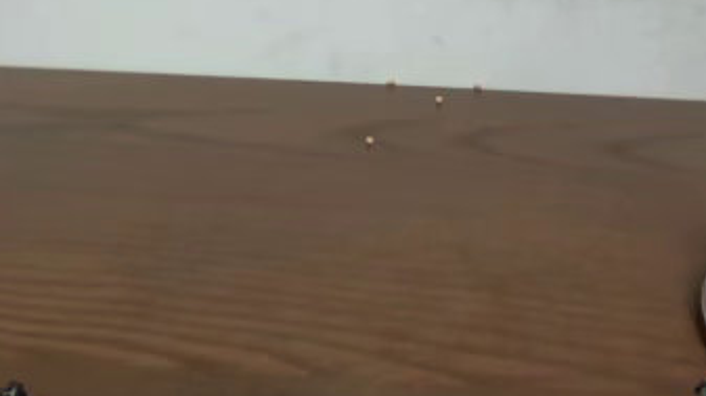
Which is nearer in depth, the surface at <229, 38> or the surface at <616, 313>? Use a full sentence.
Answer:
Weighing the surface at <229, 38> against the surface at <616, 313> for camera distance, the nearer is the surface at <616, 313>.
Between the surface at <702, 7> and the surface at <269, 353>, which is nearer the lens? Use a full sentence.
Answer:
Comparing the surface at <269, 353> and the surface at <702, 7>, the smaller distance from the camera belongs to the surface at <269, 353>.
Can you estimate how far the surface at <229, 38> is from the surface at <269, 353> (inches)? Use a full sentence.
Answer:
The straight-line distance between the surface at <269, 353> and the surface at <229, 38> is 13.9 inches.
